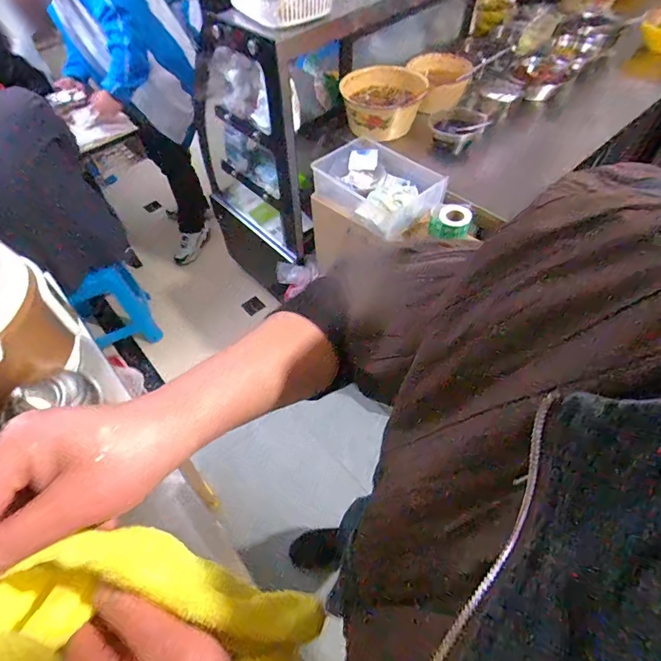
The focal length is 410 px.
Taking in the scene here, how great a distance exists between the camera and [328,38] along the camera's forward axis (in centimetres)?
118.0

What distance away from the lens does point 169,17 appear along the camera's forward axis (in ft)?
5.340

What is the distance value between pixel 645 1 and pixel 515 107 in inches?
60.32

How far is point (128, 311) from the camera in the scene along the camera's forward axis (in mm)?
1799

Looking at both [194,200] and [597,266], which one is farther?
[194,200]

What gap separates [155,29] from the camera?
1582 millimetres

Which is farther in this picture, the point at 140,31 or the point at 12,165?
the point at 140,31

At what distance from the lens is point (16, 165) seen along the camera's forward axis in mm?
1380

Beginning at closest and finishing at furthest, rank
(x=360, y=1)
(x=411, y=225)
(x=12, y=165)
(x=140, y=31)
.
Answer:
(x=411, y=225) < (x=360, y=1) < (x=12, y=165) < (x=140, y=31)

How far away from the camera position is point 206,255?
7.214 ft

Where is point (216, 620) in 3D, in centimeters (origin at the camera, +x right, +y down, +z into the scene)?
(-7.2, 18.0, 24.9)

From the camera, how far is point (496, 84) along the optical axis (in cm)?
130.0

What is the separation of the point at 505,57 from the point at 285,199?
2.724 feet

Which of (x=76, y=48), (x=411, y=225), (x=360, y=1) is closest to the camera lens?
(x=411, y=225)

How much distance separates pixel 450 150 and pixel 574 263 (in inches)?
45.20

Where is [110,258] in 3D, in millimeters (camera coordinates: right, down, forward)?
(-1065, -350, 1890)

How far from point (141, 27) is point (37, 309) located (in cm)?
144.7

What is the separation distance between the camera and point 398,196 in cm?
103.6

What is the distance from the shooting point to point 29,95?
1.271 m

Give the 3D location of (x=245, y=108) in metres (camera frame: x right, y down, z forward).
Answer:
(-0.269, -0.694, 1.264)

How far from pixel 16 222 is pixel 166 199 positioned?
716mm

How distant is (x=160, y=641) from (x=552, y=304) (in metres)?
0.280

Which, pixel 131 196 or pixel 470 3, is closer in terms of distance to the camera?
pixel 470 3
